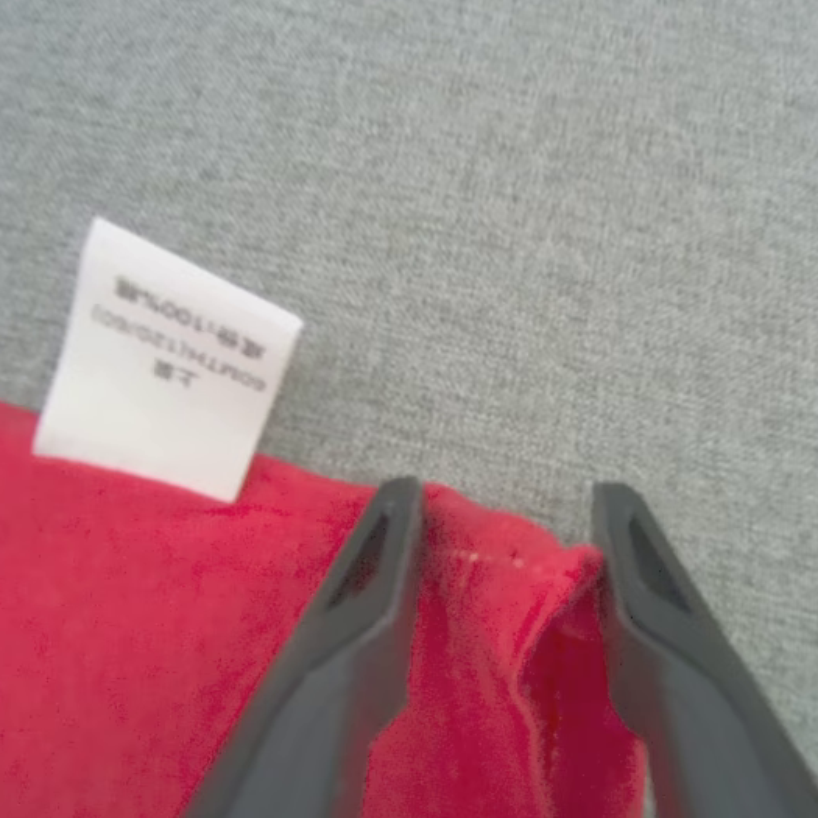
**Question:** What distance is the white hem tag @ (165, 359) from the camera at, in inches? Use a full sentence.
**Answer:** The z-distance from the camera to the white hem tag @ (165, 359) is 4 inches.

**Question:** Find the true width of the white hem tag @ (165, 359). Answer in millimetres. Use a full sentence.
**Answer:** The white hem tag @ (165, 359) has a width of 26 millimetres.

